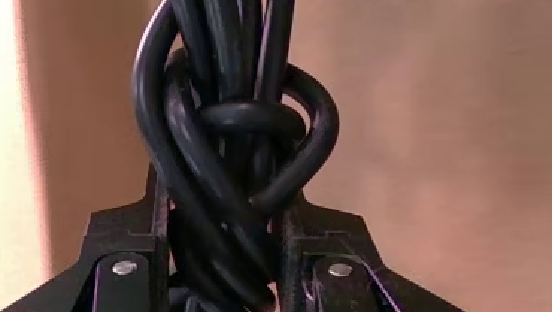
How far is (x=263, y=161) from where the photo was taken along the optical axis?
0.147 metres

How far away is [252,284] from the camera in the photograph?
0.144 metres

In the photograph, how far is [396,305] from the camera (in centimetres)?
12.1

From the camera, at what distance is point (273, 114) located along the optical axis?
0.466 ft

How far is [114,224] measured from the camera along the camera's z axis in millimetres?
134

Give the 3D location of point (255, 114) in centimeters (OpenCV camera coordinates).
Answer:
(-0.5, -0.9, 14.1)

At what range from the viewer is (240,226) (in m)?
0.140

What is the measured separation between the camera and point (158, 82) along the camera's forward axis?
14.0 cm

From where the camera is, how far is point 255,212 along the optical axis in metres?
0.141

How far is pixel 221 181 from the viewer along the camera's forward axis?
137 millimetres
